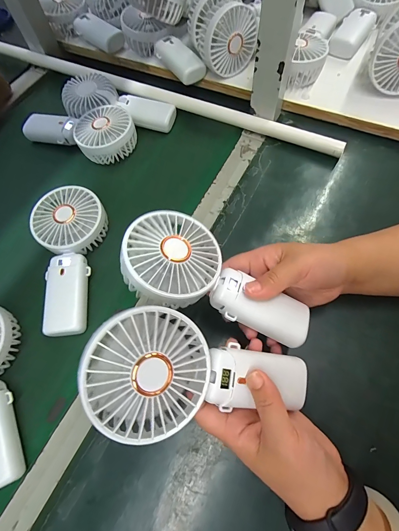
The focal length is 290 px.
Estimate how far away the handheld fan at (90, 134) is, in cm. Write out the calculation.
Endpoints: (24, 136), (134, 123)
Physical size ≈ 17.0 cm
Size in pixels = √((134 - 24)² + (136 - 123)²) = 111 px
Distance from the camera = focal length · physical size / size in pixels = 290 · 17.0 / 111 = 44.4 cm
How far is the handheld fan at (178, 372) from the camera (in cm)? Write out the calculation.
Endpoints: (84, 412), (303, 360)
Physical size ≈ 17.3 cm
Size in pixels = √((303 - 84)² + (412 - 360)²) = 225 px
Distance from the camera = focal length · physical size / size in pixels = 290 · 17.3 / 225 = 22.3 cm
